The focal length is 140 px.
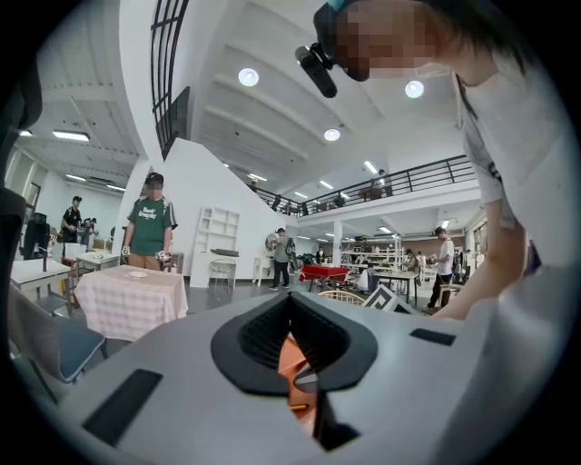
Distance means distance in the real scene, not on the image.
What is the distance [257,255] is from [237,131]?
4475 millimetres

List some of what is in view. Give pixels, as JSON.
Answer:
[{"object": "yellow utility knife", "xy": [300, 408]}, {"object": "orange cardboard box", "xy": [288, 360]}]

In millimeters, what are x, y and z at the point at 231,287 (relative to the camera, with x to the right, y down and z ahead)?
(-1268, 1335, 2791)

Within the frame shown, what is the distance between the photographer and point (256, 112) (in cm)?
363.7

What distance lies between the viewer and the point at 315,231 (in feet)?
19.87

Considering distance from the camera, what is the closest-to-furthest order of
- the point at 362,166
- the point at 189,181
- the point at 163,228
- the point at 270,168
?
1. the point at 163,228
2. the point at 189,181
3. the point at 362,166
4. the point at 270,168

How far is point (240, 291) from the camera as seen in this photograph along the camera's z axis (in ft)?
8.86

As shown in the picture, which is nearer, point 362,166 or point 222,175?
point 222,175

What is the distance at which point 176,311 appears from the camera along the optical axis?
739 mm

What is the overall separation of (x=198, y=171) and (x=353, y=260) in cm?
516.1

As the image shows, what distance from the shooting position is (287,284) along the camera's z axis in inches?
137.01

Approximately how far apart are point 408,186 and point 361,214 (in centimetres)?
161.7

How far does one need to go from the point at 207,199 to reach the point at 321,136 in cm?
434.9

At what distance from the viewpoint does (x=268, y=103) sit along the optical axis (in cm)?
330.7

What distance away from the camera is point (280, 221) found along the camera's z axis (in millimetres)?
4362

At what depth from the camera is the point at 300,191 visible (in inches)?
253.18

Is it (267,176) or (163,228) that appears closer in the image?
(163,228)

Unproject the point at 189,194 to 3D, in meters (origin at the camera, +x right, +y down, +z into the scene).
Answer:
(-2.257, -0.754, 2.668)
